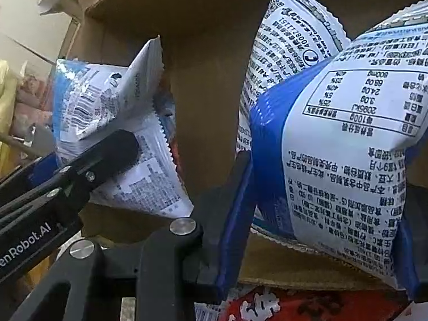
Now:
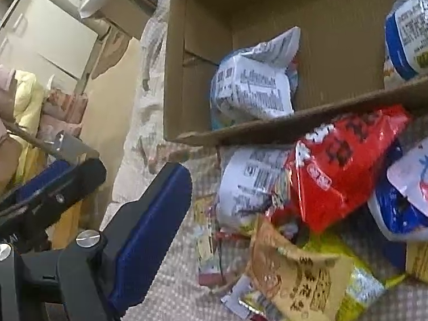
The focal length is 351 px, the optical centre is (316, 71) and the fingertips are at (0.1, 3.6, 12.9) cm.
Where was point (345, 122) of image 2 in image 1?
[298, 302]
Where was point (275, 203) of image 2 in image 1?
out of view
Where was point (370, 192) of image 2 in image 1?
out of view
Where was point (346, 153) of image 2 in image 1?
out of view
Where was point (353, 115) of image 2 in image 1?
[310, 296]
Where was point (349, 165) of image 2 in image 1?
out of view
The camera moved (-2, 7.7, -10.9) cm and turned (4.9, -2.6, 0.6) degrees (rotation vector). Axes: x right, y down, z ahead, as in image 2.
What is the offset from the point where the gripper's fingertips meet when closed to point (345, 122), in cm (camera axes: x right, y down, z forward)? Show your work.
Match in image 1: (298, 302)
Lens distortion: too large to triangulate
Depth ≈ 22.7 cm
Right of the camera = (x − centre x) × depth ÷ focal length = (345 − 316) × 22.7 ÷ 351 = 1.9 cm
Down from the camera = (y − centre y) × depth ÷ focal length = (122 − 71) × 22.7 ÷ 351 = 3.3 cm
From the fingertips = (right, down, depth) − fingertips = (1.9, 3.3, 22.7) − (0.1, 3.6, 12.9) = (1.8, -0.3, 9.8) cm
Between the fingers? no
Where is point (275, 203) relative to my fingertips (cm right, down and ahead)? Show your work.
Match in image 1: out of view, so can't triangulate
Depth ≈ 23.8 cm
Right of the camera ≈ -2.9 cm
Down from the camera ≈ 9.4 cm
From the fingertips = (right, down, depth) − fingertips = (-2.9, 9.4, 23.8) − (0.1, 3.6, 12.9) = (-3.0, 5.8, 10.9) cm
Between the fingers? no
